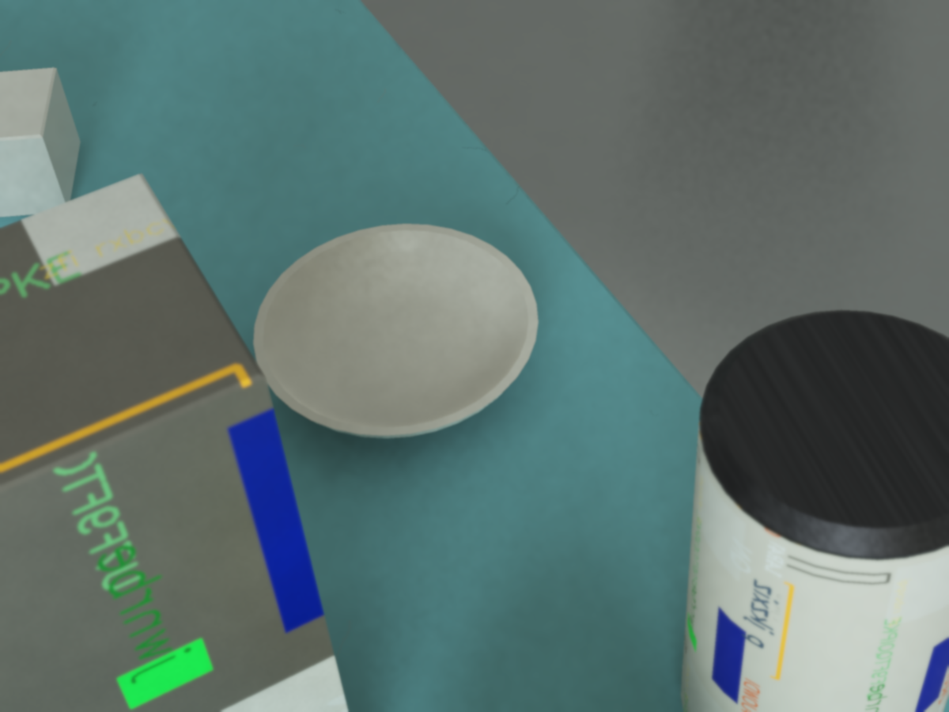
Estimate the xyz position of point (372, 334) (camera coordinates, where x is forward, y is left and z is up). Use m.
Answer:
(0.517, 0.033, 0.007)

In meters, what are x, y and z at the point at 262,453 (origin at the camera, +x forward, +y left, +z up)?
(0.303, 0.040, -0.018)

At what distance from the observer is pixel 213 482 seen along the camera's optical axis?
11.86 inches

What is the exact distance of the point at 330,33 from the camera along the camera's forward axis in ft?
2.062

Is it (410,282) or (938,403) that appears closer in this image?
(938,403)

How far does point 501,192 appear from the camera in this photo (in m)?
0.563

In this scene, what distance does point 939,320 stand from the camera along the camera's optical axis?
1536 millimetres

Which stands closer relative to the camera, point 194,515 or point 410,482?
point 194,515

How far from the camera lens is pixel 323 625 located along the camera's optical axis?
35.1cm

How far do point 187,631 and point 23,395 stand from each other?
0.067 metres

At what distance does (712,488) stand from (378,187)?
0.864 feet

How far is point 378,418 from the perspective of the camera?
0.493m

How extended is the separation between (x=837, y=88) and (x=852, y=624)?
59.49 inches

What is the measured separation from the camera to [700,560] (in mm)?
361

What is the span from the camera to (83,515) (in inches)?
11.41

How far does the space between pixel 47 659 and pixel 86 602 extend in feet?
0.052

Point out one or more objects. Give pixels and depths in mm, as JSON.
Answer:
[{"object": "bowl", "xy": [395, 330], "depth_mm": 517}]

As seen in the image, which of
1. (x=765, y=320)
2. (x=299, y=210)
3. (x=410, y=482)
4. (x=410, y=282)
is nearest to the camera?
(x=410, y=482)
